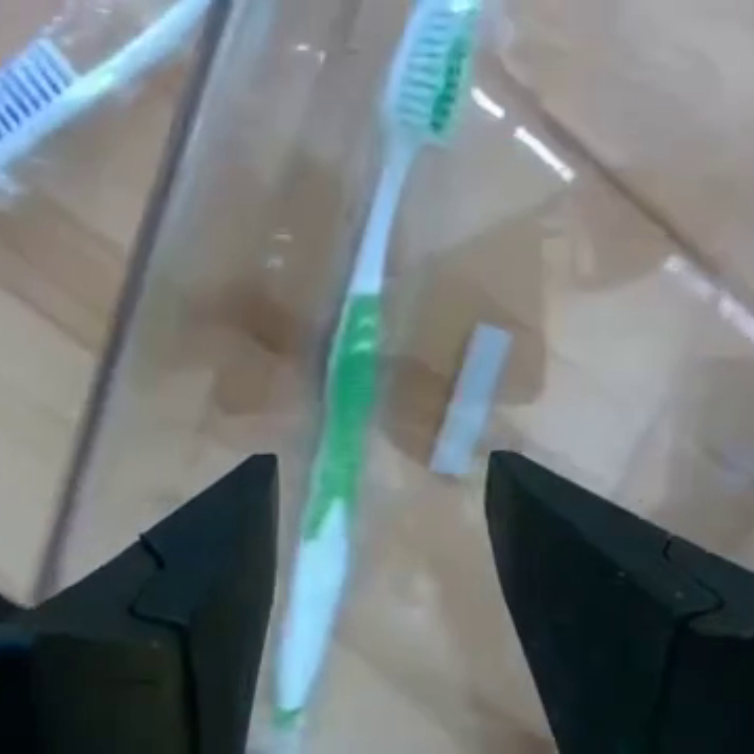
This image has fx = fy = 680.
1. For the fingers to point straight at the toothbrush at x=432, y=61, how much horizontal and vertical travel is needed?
0.9cm to the right; 6.6cm up.
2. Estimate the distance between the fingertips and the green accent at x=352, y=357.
5.7cm.
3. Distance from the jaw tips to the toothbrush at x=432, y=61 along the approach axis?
5.3cm.
